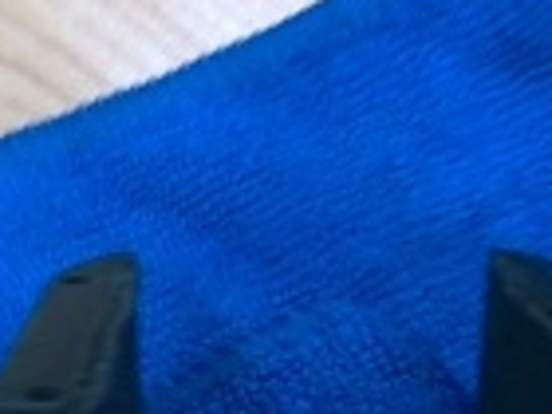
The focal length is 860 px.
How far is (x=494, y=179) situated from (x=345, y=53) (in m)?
0.031

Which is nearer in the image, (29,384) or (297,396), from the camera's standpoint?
(29,384)

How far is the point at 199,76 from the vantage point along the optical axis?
0.138 m

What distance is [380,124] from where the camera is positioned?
0.443ft

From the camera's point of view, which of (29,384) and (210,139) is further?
(210,139)

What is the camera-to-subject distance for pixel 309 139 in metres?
0.133

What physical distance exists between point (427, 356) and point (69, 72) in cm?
7.2

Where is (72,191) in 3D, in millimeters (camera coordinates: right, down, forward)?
(-31, -2, 129)

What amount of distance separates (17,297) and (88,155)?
2.5 cm

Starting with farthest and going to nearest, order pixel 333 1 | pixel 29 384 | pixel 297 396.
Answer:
pixel 333 1 → pixel 297 396 → pixel 29 384

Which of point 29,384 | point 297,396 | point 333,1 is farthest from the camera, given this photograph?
point 333,1

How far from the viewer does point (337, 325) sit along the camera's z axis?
0.392 ft

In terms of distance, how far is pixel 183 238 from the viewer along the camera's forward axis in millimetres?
126

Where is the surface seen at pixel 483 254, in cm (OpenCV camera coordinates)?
(3.0, 0.7, 12.5)

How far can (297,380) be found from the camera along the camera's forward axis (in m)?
0.116

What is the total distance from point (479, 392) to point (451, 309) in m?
0.023

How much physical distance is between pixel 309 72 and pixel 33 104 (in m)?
0.044

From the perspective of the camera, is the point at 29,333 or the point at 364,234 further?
the point at 364,234

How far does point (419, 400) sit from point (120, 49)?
0.242 feet

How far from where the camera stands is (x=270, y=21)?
14.5 cm

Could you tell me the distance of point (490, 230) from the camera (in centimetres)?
12.7

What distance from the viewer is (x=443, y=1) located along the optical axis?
143 mm

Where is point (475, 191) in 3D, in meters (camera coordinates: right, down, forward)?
(0.030, -0.002, 0.130)
